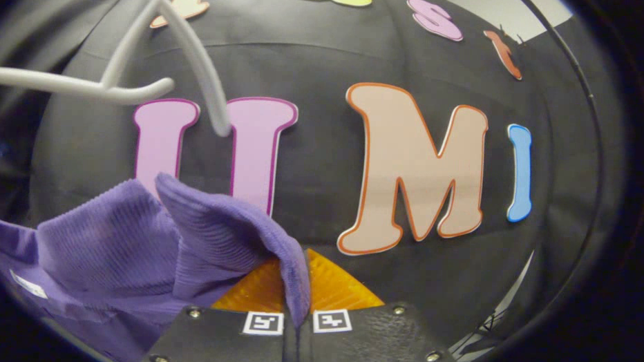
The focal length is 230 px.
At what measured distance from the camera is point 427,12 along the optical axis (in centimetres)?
45.2

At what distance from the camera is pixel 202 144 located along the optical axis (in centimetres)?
30.1

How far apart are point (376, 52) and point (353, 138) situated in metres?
0.226

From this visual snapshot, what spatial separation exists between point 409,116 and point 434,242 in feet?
0.834

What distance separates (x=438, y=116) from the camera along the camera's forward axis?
369 mm

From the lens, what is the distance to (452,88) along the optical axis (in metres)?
0.396

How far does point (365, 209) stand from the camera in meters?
0.320

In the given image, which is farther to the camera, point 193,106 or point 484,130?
point 484,130

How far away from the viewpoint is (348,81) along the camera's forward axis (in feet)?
1.109

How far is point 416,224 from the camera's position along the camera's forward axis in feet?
1.119

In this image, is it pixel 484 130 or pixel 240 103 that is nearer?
pixel 240 103

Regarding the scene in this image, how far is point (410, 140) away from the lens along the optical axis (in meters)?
0.331

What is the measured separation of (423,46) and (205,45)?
1.623 ft

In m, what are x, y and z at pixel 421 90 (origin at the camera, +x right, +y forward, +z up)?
(0.203, 0.371, 0.194)

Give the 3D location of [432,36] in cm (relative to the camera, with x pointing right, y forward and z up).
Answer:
(32.2, 42.5, 42.8)

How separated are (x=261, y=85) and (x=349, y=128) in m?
0.162

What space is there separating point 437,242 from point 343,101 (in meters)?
0.326

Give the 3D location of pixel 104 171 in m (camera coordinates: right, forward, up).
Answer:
(-0.373, 0.245, 0.005)

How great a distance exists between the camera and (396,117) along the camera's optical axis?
0.322 meters

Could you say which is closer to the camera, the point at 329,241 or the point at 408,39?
the point at 329,241

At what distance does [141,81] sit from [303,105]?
0.327 m
